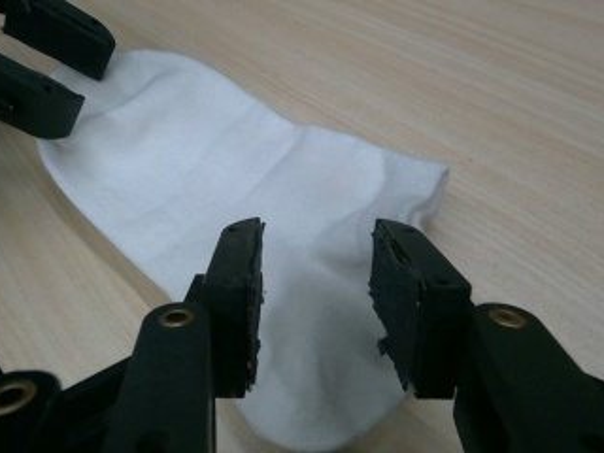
Question: Next: the spot at 567,382 or the sock at 240,180, which is closer to the camera? Use a full sentence.
Answer: In the comparison between the spot at 567,382 and the sock at 240,180, the closer to the camera is the spot at 567,382.

Question: between the spot at 370,218 and the spot at 55,291 which is further from camera
Use a full sentence.
Answer: Comparing the spot at 55,291 and the spot at 370,218, the more distant object is the spot at 55,291.

Question: checking depth order, the spot at 231,355 or the spot at 440,76 nearer the camera? Use a full sentence.
Answer: From the camera's viewpoint, the closer of the spot at 231,355 and the spot at 440,76 is the spot at 231,355.

Question: From this vantage point, how far off is the spot at 110,50? Use a full sentence.
Answer: The spot at 110,50 lies at roughly 17.0cm from the camera.

Question: Judging from the image, how far is the sock at 240,180 from the spot at 567,382? Use a full sentence.
Answer: distance from the sock at 240,180 to the spot at 567,382 is roughly 11.4cm

